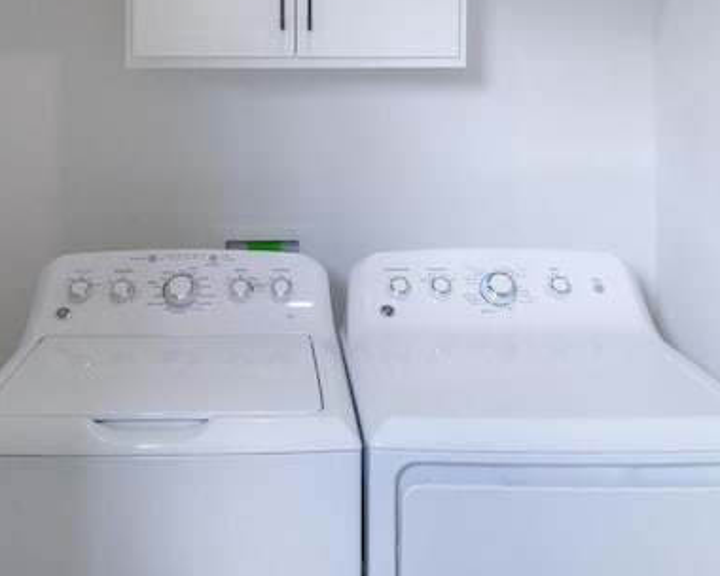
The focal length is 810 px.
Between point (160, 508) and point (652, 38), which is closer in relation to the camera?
point (160, 508)

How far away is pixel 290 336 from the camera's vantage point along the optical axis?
1626 mm

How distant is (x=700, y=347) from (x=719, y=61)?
574 mm

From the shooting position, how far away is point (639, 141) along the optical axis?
1968 millimetres

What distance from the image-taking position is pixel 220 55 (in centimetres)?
160

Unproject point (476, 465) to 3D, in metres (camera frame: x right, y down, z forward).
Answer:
(0.17, 0.26, 1.18)

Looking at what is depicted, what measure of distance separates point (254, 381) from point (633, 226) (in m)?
1.11

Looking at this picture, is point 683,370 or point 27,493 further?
point 683,370

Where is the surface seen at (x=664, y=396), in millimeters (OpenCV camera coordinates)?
(484, 173, 1309)

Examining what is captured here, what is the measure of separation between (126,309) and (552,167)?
1060 mm

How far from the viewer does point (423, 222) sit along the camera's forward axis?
198cm

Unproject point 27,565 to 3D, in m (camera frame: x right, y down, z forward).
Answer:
(-0.47, 0.39, 1.13)

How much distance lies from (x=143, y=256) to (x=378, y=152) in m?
0.62

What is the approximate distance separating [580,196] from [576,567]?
1051 mm

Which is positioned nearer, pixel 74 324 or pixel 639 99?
pixel 74 324

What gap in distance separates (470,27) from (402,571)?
130cm

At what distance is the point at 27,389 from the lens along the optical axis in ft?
4.19

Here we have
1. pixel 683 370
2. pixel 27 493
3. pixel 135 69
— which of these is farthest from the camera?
pixel 135 69

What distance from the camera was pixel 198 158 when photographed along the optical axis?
76.0 inches

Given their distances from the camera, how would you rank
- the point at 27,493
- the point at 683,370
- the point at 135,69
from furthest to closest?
the point at 135,69
the point at 683,370
the point at 27,493

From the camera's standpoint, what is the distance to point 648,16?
1937 mm

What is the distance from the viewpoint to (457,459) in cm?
118

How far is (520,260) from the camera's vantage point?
1748mm
